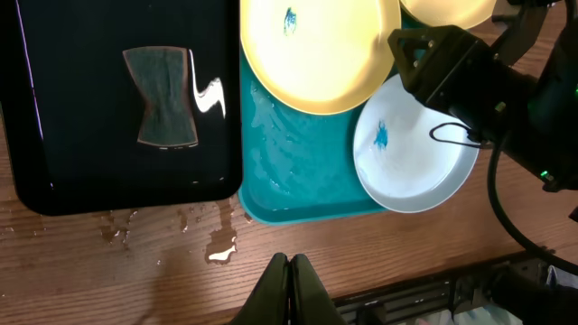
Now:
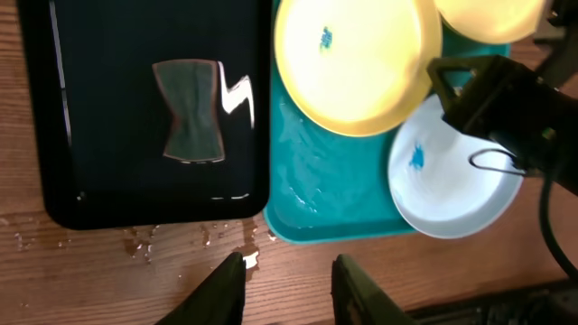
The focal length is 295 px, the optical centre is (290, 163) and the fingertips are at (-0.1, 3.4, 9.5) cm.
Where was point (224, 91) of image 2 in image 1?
[195, 80]
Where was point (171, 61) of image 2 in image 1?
[140, 48]
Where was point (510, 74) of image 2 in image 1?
[469, 49]
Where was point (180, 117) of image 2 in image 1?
[152, 103]
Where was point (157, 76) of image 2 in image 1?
[127, 62]
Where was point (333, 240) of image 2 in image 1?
[309, 221]
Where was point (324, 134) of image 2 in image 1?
[295, 118]
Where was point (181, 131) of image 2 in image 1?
[154, 116]
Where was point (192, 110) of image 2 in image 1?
[164, 95]
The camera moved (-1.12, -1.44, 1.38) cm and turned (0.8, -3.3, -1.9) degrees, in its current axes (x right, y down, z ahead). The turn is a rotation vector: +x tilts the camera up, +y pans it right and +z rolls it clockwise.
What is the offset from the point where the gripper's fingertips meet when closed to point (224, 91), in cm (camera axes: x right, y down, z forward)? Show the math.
Match in image 1: (195, 80)
Lens distortion: small, but the shift is too small to rely on once the turn is undone
Depth ≈ 28.7 cm
Right of the camera = (x - centre x) × depth / focal length = (224 - 290) × 28.7 / 295 = -6.4 cm
Down from the camera = (y - centre y) × depth / focal length = (91 - 163) × 28.7 / 295 = -7.0 cm
Offset = (right, down, depth) - fingertips = (-6.4, -7.0, 28.7) - (-0.1, 3.4, 9.5) = (-6.3, -10.4, 19.2) cm
Would closing now pinch that exact spot? no
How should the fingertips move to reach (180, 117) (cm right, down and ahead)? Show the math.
Match in image 1: (152, 103)
Lens distortion: small, but the shift is too small to rely on once the turn is undone
Depth ≈ 26.3 cm
Right of the camera = (x - centre x) × depth / focal length = (180 - 290) × 26.3 / 295 = -9.8 cm
Down from the camera = (y - centre y) × depth / focal length = (117 - 163) × 26.3 / 295 = -4.1 cm
Offset = (right, down, depth) - fingertips = (-9.8, -4.1, 26.3) - (-0.1, 3.4, 9.5) = (-9.7, -7.5, 16.8) cm
Would closing now pinch that exact spot? no
